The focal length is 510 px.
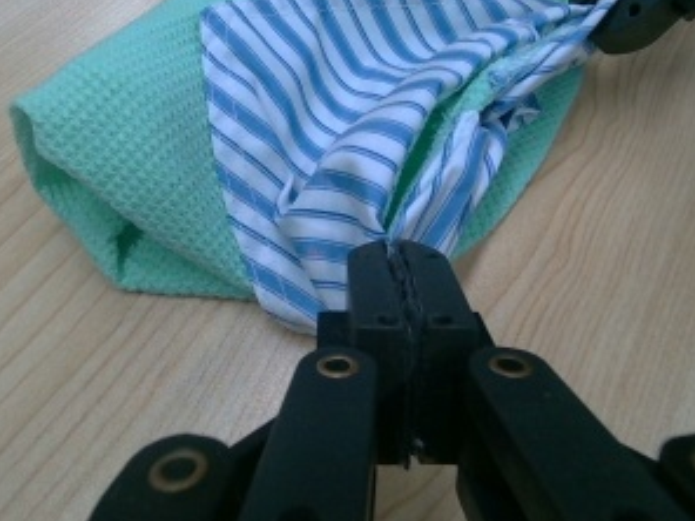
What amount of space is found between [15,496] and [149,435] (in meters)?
0.031

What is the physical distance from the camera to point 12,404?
0.401ft

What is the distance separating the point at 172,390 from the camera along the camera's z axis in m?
0.124

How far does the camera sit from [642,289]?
138 mm

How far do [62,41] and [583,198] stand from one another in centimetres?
18.5

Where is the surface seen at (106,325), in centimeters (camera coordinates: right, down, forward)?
(-6.3, 1.7, 13.2)

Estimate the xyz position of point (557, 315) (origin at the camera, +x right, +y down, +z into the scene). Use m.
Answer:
(0.055, 0.014, 0.135)

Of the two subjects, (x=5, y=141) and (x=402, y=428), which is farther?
(x=5, y=141)

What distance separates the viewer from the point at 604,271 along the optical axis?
140 mm

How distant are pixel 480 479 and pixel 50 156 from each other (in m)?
0.096

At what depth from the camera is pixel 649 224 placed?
0.147 meters

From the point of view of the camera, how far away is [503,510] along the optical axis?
0.219 feet

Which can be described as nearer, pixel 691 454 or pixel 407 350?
pixel 691 454

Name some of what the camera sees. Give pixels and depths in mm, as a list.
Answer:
- green cloth (123, 127): 107 mm

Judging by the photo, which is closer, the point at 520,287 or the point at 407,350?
the point at 407,350

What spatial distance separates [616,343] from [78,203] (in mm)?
139

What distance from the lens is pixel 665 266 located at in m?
0.141

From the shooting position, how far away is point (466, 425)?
0.078 m
